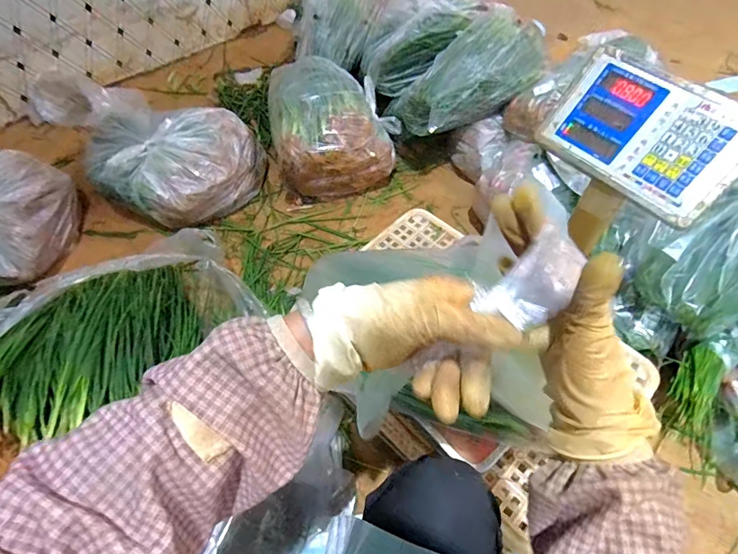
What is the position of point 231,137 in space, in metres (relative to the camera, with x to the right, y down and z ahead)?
(-0.369, -0.372, 1.105)

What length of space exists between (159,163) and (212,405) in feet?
3.360

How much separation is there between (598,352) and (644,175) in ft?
1.341

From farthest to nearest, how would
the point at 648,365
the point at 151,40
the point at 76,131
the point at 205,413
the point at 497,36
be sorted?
the point at 151,40 → the point at 76,131 → the point at 497,36 → the point at 648,365 → the point at 205,413

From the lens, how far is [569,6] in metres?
1.754

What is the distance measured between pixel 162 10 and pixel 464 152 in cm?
119.7

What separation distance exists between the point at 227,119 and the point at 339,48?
0.467m

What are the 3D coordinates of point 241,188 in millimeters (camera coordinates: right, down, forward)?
(-347, -242, 1125)

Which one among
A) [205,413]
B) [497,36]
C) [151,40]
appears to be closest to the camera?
[205,413]

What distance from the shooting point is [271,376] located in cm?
23.7

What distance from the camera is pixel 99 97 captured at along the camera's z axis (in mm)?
1338

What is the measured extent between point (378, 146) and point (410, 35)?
12.81 inches

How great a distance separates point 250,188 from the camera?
116.3 cm

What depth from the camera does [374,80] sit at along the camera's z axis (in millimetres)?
1173

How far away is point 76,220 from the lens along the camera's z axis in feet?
3.793

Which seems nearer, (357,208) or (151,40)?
(357,208)

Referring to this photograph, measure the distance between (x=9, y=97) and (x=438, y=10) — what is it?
4.685 ft

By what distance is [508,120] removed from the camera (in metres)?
1.077

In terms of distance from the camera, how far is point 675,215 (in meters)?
0.522

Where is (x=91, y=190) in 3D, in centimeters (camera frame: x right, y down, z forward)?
(-80.7, -25.2, 120.0)

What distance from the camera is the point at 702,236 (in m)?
0.742

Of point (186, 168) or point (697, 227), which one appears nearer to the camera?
point (697, 227)

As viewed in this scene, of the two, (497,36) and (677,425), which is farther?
(497,36)
